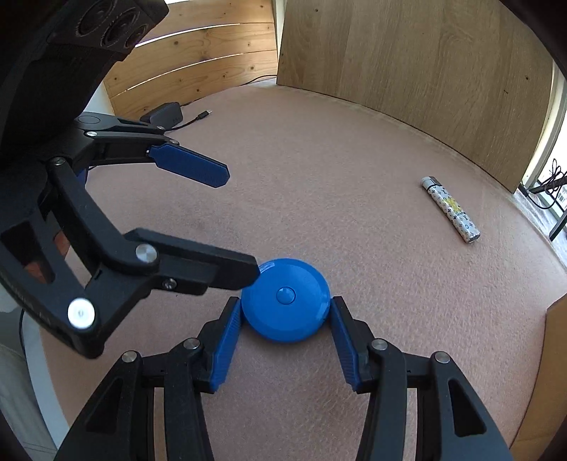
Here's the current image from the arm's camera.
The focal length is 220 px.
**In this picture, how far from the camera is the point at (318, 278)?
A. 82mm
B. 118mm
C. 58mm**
B

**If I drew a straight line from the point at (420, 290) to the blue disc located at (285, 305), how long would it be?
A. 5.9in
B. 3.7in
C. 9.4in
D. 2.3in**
B

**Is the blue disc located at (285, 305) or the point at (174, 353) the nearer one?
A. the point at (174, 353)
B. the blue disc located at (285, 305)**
A

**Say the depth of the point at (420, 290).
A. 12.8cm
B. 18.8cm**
A

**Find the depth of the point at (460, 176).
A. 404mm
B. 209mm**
B

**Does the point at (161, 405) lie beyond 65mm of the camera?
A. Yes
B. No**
A

